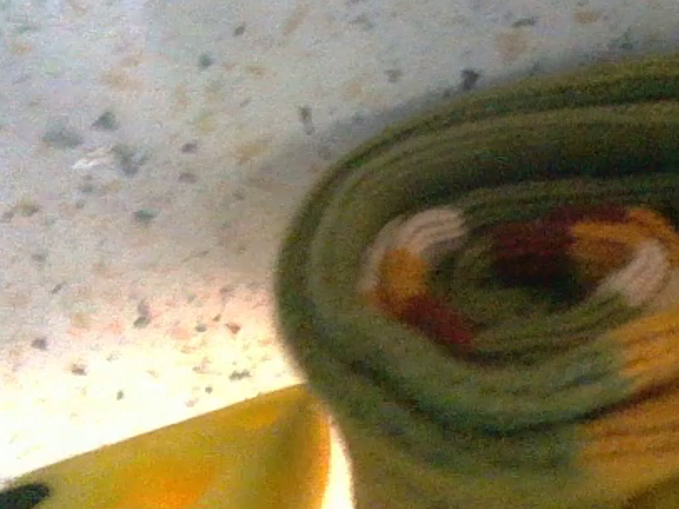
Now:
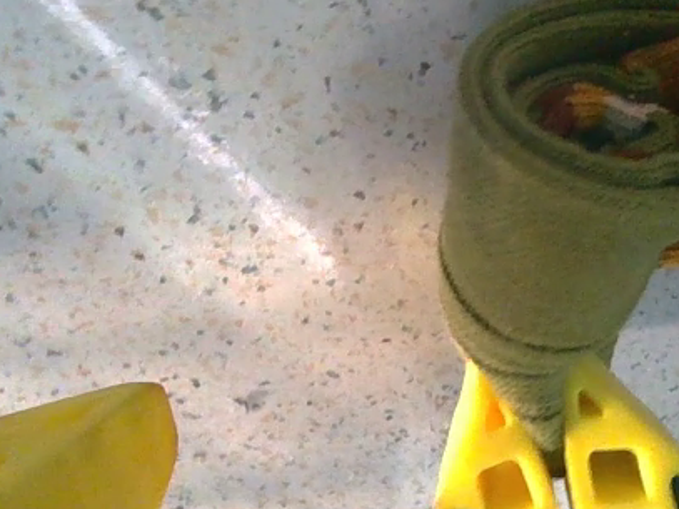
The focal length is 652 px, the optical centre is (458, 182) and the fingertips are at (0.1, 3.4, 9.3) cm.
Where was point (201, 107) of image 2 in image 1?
[106, 173]
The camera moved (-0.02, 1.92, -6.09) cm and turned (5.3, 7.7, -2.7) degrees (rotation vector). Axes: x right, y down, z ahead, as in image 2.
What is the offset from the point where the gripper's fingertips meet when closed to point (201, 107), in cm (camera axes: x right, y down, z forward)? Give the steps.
In image 1: (106, 173)
Lens distortion: small
Corrected for the turn = (106, 173) rotated by (-5.3, -7.7, 2.7) degrees = (-18, 215)
Shift in x = -18 - 201 = -219 px
Pixels from centre = -18 - 458 = -476 px
Depth = (focal length × move right - pixels from centre × move ahead) / shift = (652 × (-0.02) - (-476) × (-6.09)) / (-219) = (-13.04 - 2898.84) / (-219) = -2911.88 / (-219) = 13.3 cm
Right of the camera = (x - centre x) × depth / focal length = (201 - 458) × 13.3 / 652 = -5.2 cm
Down from the camera = (y - centre y) × depth / focal length = (107 - 182) × 13.3 / 652 = -1.5 cm
From the fingertips = (right, down, depth) - fingertips = (-5.2, -1.5, 13.3) - (0.1, 3.4, 9.3) = (-5.3, -4.9, 4.0) cm
If I closed now, would that point be between the fingertips? no
